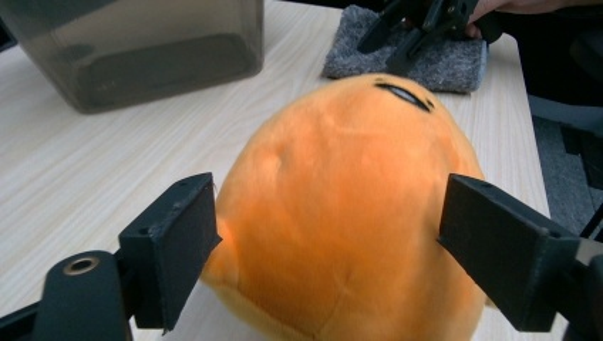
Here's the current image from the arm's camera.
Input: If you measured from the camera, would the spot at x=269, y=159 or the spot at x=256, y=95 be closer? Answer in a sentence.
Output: Looking at the spot at x=269, y=159 and the spot at x=256, y=95, what sits nearer the lens is the spot at x=269, y=159.
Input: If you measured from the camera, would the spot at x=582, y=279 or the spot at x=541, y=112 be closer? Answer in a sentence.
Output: Looking at the spot at x=582, y=279 and the spot at x=541, y=112, what sits nearer the lens is the spot at x=582, y=279.
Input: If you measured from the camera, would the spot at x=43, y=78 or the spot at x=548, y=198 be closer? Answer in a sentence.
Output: Looking at the spot at x=43, y=78 and the spot at x=548, y=198, what sits nearer the lens is the spot at x=43, y=78.
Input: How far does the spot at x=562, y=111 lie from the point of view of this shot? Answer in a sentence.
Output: The camera sees the spot at x=562, y=111 at a depth of 1262 mm.
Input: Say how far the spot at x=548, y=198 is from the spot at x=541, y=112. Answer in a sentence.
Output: The real-world distance between the spot at x=548, y=198 and the spot at x=541, y=112 is approximately 455 mm.
